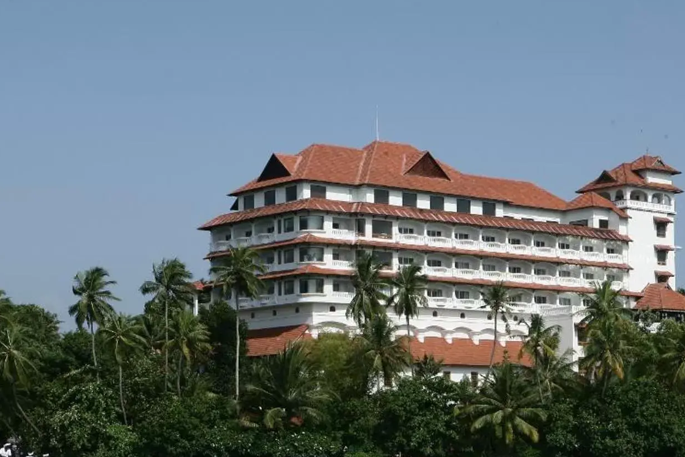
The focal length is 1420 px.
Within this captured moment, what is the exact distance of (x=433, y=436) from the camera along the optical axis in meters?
78.4

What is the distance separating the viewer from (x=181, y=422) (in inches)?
3142

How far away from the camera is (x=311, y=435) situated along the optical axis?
7937cm

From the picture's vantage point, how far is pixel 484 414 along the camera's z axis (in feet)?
258

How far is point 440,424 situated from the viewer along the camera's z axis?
256ft

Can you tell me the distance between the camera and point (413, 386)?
261ft
